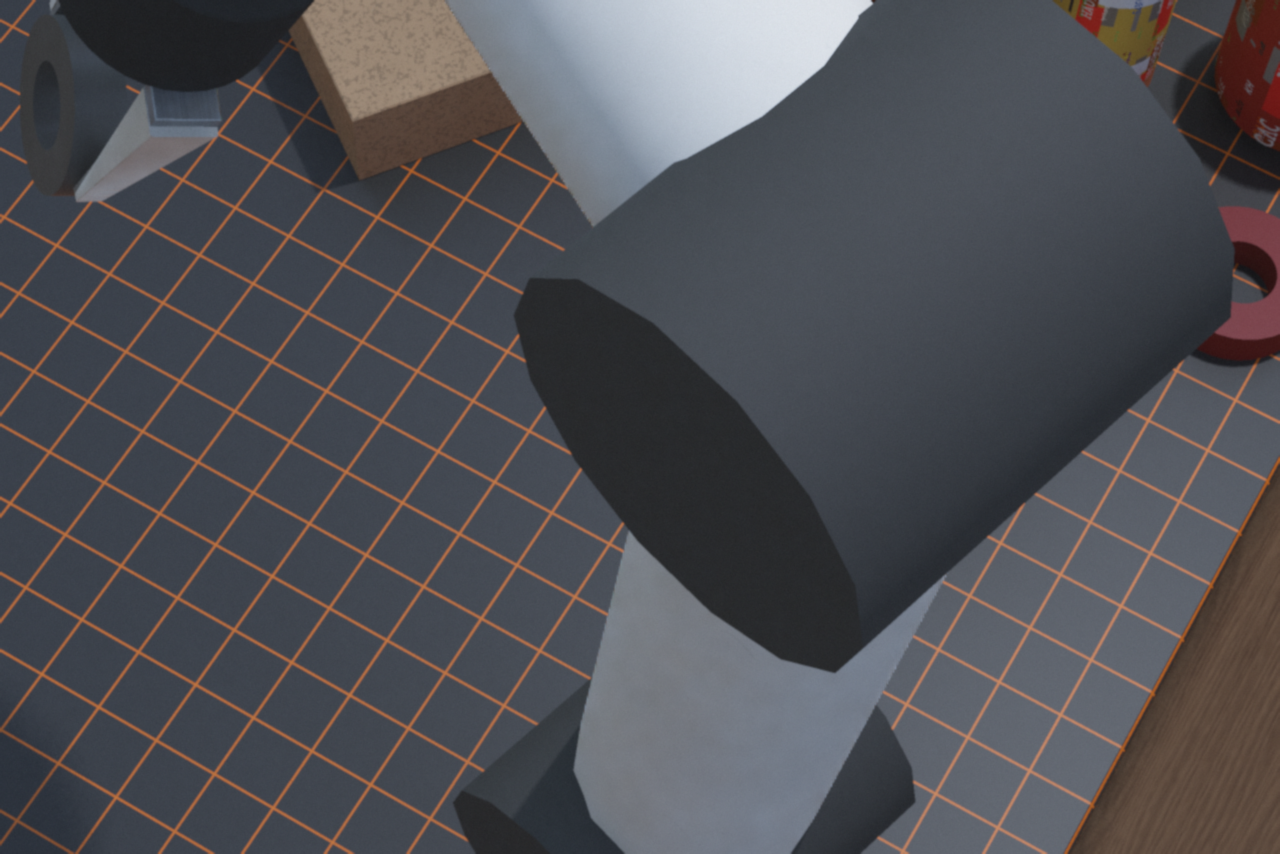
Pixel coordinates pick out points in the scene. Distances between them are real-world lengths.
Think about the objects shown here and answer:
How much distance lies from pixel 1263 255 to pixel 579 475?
322 millimetres

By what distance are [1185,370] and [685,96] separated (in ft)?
2.27

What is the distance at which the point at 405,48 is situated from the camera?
51.95 inches

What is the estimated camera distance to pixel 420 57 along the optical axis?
4.322 feet

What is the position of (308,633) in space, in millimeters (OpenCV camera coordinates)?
(-139, 87, 1244)

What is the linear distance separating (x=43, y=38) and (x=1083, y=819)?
1.704 feet

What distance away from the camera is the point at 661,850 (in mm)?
949

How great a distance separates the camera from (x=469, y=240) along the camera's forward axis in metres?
1.33

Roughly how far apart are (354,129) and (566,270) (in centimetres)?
69.3

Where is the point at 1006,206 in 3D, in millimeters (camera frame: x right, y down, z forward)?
(77, -46, 621)

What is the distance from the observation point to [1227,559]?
1.27 m

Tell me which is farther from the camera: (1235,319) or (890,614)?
(1235,319)

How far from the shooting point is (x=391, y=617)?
1.25 metres

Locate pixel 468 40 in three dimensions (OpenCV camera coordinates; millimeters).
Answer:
(-77, -172, 1322)

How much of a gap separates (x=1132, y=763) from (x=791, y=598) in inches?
55.49

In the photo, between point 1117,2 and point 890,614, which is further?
point 1117,2

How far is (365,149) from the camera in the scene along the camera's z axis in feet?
4.35

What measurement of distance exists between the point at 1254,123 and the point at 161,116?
58.9 centimetres

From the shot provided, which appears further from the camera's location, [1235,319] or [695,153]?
[1235,319]

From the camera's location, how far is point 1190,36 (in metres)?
1.39

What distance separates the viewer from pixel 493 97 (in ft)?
4.38
